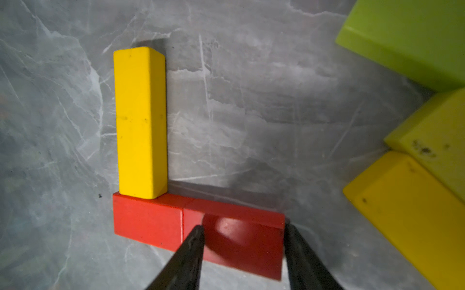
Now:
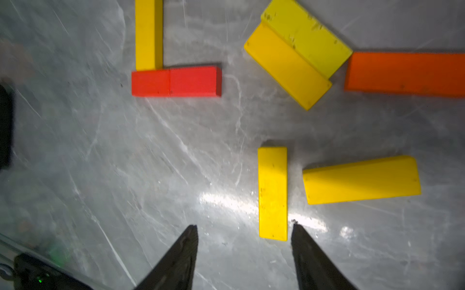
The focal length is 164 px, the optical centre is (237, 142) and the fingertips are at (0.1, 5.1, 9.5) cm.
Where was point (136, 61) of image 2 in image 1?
[119, 176]
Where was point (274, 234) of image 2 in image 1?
out of view
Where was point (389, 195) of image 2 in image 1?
out of view
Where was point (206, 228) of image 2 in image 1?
out of view
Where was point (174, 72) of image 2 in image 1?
[190, 209]
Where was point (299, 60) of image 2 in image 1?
out of view
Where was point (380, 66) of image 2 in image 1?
out of view
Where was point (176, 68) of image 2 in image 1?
[194, 194]
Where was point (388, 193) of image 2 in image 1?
out of view
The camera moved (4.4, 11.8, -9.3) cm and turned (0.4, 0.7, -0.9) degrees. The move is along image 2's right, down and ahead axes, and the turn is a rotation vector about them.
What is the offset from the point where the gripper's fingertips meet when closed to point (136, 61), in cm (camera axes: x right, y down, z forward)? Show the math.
Match in image 1: (119, 176)
Lens distortion: small
Without the rotation = (119, 176) rotated by (-0.4, -0.7, 0.9) degrees = (115, 176)
Disparity in y = 176 - 61 = 115 px
Pixels from centre = 176 - 142 = 34 px
Depth = (focal length × move down - pixels from centre × move ahead) / disparity = (164 × 11.8 - 34 × (-9.3)) / 115 = (1935.2 - (-316.2)) / 115 = 2251.4 / 115 = 19.6 cm
Right of the camera ≈ -12.1 cm
Down from the camera ≈ -9.2 cm
Offset = (right, down, depth) - fingertips = (-12.1, -9.2, 19.6) - (0.1, 5.1, 9.5) = (-12.2, -14.3, 10.1) cm
If I closed now, would that point be between the fingertips? no
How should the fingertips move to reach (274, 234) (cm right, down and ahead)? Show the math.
Match in image 1: out of view, so can't triangulate
Depth ≈ 17.0 cm
Right of the camera ≈ 3.9 cm
Down from the camera ≈ 9.0 cm
Offset = (right, down, depth) - fingertips = (3.9, 9.0, 17.0) - (0.1, 5.1, 9.5) = (3.8, 3.9, 7.5) cm
If I closed now, would that point be between the fingertips? no
